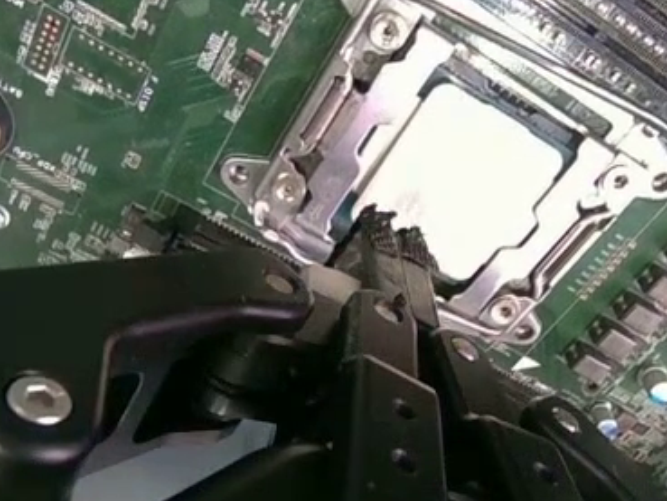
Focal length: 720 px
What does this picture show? A black robotic gripper reaches toward a shiny metal processor seated in a socket on a green circuit board.
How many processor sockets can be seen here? There is one processor socket in view.
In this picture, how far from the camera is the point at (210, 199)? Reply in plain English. Roughly 19.3 cm.
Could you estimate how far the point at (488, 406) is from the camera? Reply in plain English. Approximately 11.0 cm.
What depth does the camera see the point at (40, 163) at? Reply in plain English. I'd say 18.9 cm.
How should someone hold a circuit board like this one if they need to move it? By its edges, avoiding the components.
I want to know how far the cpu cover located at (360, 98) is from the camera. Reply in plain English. Roughly 17.1 cm from the viewpoint.
